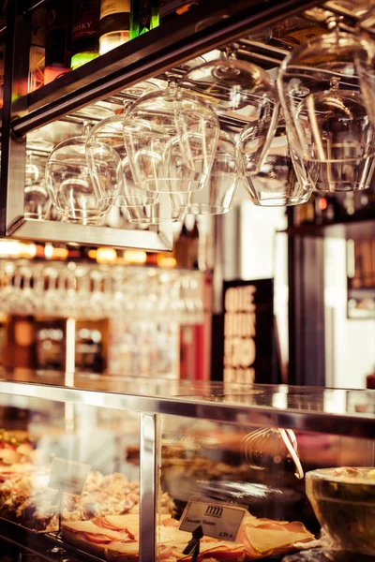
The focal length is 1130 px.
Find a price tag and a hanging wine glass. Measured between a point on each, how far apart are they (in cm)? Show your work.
Price tag: at (213, 519), depth ≈ 150.3 cm
Hanging wine glass: at (238, 98), depth ≈ 123.3 cm
Offset across the image ≈ 51.7 cm
Depth offset = 150.3 - 123.3 = 27.0 cm
Total distance = √(offset across the image² + depth offset²) = √(51.7² + 27.0²) = 58.3 cm
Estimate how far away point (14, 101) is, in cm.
158.8
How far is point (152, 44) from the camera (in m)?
1.293
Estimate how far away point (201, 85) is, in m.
1.248
